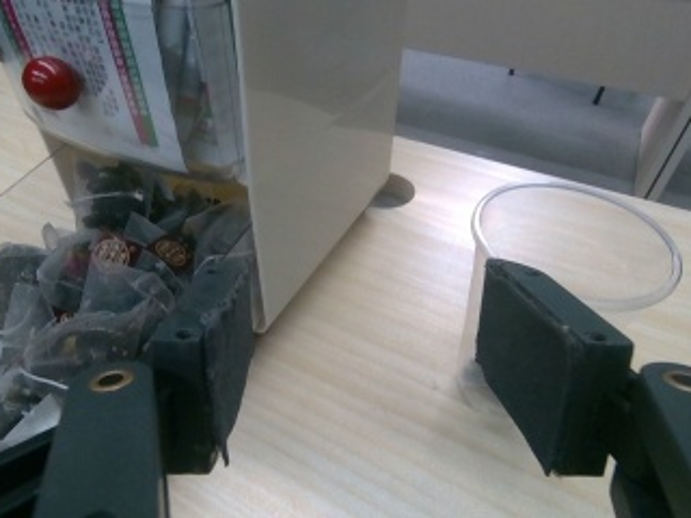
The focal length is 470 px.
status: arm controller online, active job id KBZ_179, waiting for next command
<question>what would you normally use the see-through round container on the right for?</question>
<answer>it's normally used for holding drinks.</answer>
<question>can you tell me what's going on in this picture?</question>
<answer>a gripper with two dark jaws is over a light wooden table, with a clear plastic cup on the right and a dispenser-like box with a red knob and a pile of small mesh bags on the left.</answer>
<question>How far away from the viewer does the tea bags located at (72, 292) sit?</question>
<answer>Depth: 199 mm.</answer>
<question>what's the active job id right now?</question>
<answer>the active job id is KBZ_179.</answer>
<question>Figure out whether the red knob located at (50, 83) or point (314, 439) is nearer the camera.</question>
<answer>Going with the red knob located at (50, 83).</answer>
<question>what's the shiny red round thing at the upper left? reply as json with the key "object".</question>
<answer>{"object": "red knob"}</answer>
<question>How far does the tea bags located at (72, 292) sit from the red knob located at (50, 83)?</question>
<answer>91 mm or so.</answer>
